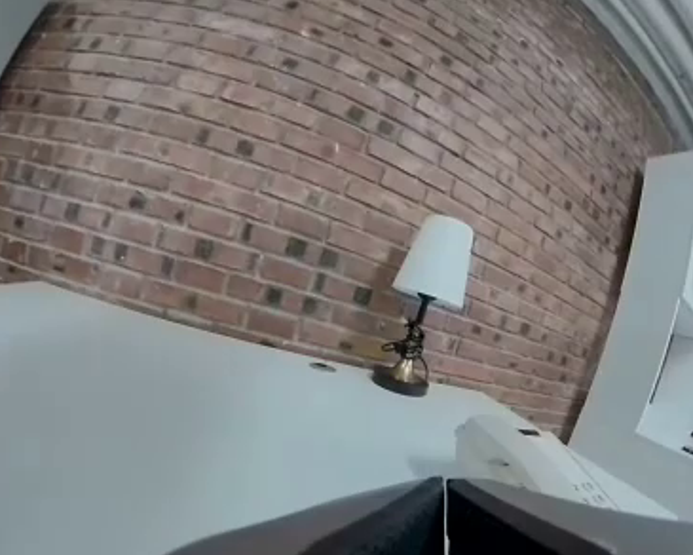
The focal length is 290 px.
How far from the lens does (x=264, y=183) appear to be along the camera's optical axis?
2.167 feet

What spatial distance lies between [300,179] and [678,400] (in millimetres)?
1922

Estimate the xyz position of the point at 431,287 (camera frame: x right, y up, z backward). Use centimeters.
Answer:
(16.2, -1.7, -53.9)

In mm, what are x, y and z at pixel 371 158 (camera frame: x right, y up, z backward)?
(49, 285, -694)

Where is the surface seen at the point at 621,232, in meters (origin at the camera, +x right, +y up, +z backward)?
(1.099, 0.257, -0.851)

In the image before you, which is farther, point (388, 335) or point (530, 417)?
point (530, 417)

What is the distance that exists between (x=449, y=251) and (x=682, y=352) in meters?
1.574

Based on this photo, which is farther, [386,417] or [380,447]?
[386,417]

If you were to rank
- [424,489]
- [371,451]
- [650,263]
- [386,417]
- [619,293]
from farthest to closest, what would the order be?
[619,293] > [650,263] > [386,417] > [371,451] > [424,489]

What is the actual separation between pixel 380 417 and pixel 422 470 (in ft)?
0.453

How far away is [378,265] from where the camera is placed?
2.295ft

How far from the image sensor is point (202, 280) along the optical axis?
64.2 centimetres

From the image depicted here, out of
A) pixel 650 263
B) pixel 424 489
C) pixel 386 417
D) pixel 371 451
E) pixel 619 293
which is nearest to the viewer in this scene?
pixel 424 489

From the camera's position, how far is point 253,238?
65.8cm

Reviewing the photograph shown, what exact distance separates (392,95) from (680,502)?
55.61 inches

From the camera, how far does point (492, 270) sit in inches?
29.50

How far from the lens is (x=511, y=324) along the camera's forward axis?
2.506ft

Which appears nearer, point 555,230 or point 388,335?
point 388,335

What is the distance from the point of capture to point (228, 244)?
25.61 inches

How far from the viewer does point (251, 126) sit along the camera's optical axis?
65.3 centimetres

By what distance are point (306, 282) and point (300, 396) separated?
0.299 meters

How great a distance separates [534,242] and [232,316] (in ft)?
2.814

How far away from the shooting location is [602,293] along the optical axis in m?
0.836
